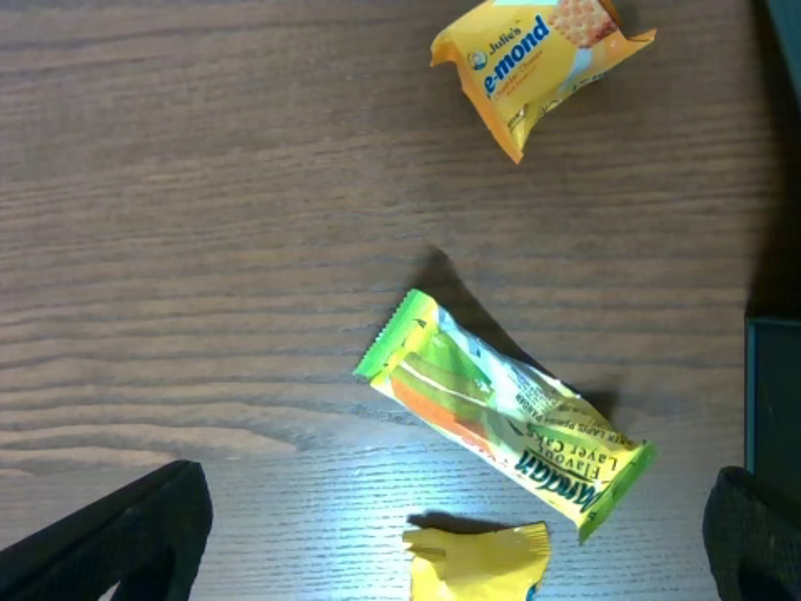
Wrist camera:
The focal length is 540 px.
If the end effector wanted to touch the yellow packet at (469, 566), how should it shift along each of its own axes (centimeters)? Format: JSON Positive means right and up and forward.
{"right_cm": 0.7, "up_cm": -12.9, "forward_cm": 8.5}
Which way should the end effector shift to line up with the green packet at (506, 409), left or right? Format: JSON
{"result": "right"}
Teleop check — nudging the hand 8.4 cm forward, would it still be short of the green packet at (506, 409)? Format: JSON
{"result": true}
